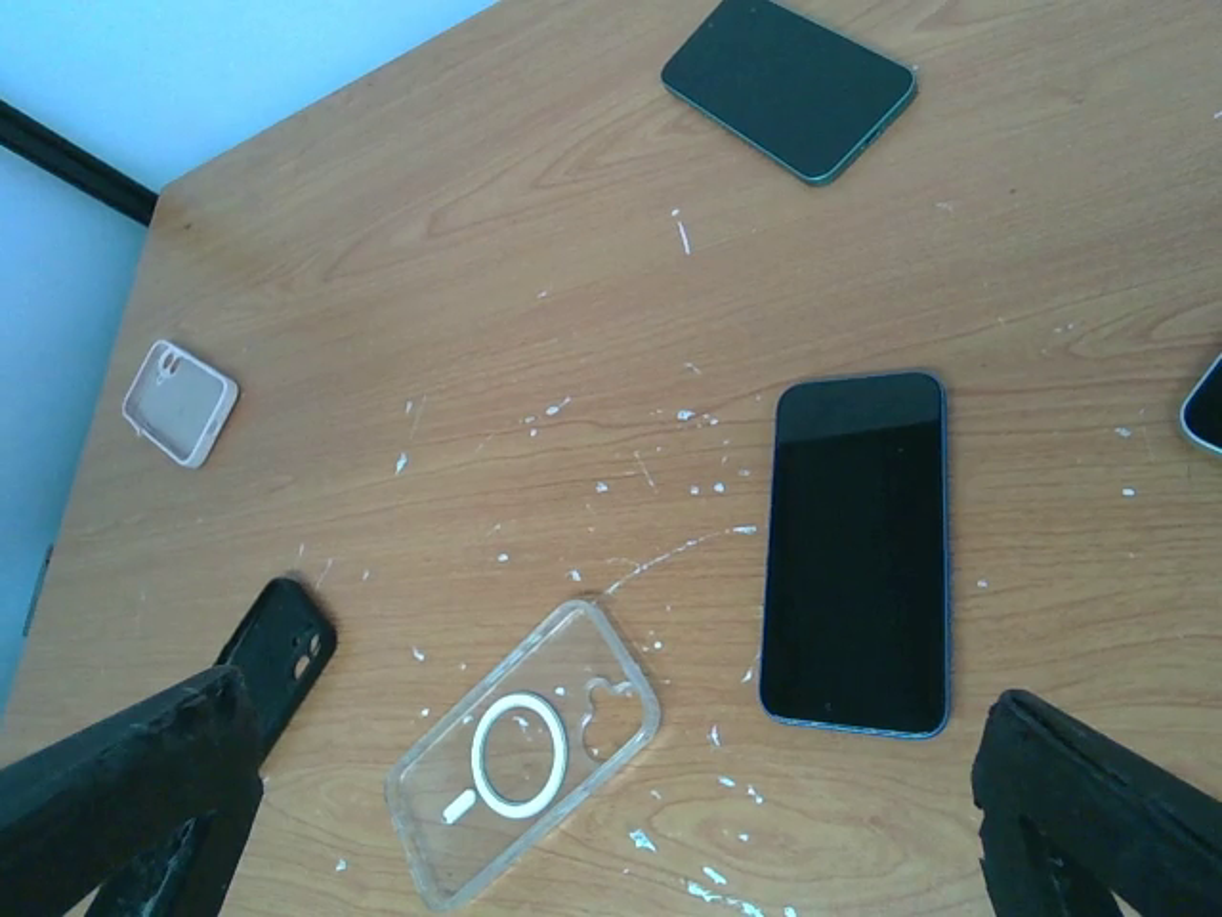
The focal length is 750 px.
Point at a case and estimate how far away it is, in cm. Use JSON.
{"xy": [506, 765], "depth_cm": 36.0}
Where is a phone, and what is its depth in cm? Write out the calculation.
Location: (854, 658)
Edge pixels: (855, 377), (855, 730)
Apparent size = 730 − 377 = 353 px
Physical size ≈ 14.6 cm
Distance from the camera = focal length × physical size / apparent size = 750 × 14.6 / 353 = 31.0 cm
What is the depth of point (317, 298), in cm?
57.5
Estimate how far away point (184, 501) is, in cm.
57.7
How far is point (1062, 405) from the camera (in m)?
0.287
